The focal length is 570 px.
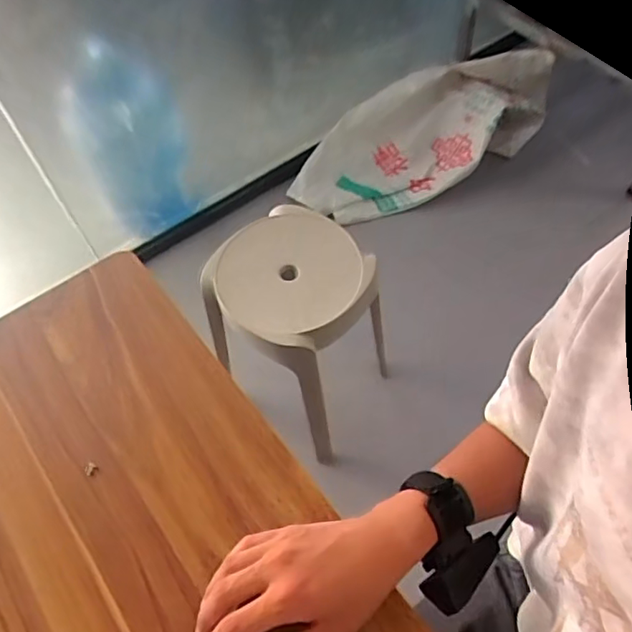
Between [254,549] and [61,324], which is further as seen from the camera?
[61,324]

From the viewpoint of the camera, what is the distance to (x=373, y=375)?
1684 mm

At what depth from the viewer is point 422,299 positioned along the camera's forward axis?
1.681 meters

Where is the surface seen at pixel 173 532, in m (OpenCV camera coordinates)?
(-0.116, 0.177, 0.467)

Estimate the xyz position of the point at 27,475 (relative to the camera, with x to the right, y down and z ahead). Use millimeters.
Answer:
(-254, 140, 501)

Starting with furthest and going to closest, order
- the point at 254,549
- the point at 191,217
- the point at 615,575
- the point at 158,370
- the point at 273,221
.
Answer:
1. the point at 191,217
2. the point at 273,221
3. the point at 158,370
4. the point at 254,549
5. the point at 615,575

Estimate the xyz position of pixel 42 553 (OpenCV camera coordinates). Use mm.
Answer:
(-221, 192, 460)

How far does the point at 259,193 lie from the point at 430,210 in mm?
504

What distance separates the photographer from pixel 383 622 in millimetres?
426

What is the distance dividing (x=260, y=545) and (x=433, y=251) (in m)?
1.312

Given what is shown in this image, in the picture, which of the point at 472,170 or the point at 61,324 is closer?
the point at 61,324

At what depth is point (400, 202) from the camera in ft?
5.361

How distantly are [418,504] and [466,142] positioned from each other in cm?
137.9

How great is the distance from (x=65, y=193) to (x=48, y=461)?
1.068 m

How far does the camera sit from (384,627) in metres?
0.425

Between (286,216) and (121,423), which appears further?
(286,216)

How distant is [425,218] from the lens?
1.624 meters

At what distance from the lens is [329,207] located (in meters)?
1.620

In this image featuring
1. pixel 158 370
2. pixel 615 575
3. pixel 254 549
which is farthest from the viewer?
pixel 158 370

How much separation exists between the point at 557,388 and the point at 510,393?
0.150 m

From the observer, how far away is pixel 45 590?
1.456ft

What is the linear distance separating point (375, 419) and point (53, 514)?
1300mm

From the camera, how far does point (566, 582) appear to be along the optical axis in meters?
0.346
